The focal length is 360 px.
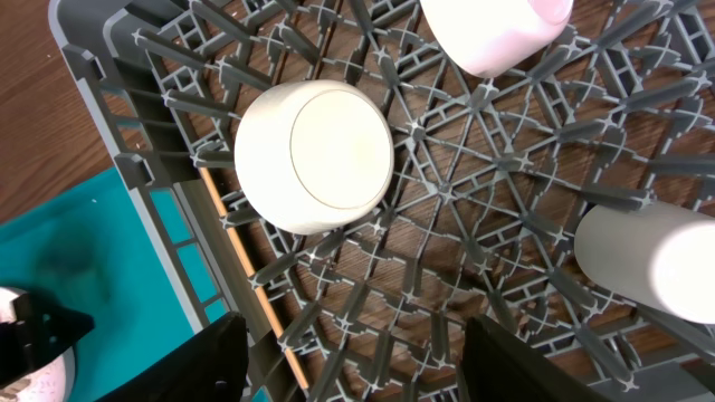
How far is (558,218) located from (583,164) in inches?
1.94

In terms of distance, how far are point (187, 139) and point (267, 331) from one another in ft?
0.665

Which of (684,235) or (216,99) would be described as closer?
(684,235)

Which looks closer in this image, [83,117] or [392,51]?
[392,51]

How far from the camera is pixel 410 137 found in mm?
316

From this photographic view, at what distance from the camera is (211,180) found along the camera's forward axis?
1.145 feet

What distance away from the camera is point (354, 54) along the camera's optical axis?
316mm

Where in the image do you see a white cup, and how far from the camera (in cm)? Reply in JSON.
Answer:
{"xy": [314, 154], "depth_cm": 23.3}

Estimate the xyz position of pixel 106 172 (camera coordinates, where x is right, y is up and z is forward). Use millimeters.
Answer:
(-265, 29, 385)

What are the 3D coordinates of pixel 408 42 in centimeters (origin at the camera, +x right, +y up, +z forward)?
(4.6, 13.4, 31.0)

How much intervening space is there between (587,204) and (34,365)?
19.04 inches

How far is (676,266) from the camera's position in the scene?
0.643 ft

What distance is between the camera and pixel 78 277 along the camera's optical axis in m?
0.419

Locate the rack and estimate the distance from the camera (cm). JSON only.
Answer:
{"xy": [469, 212], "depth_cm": 31.9}

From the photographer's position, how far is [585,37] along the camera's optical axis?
0.290 metres

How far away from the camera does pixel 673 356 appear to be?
0.293 meters

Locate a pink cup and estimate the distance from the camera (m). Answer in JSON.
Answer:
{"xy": [492, 35], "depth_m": 0.213}

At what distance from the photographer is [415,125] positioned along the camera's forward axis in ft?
1.028

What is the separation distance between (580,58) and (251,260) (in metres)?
0.341

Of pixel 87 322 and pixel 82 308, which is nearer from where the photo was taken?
pixel 87 322
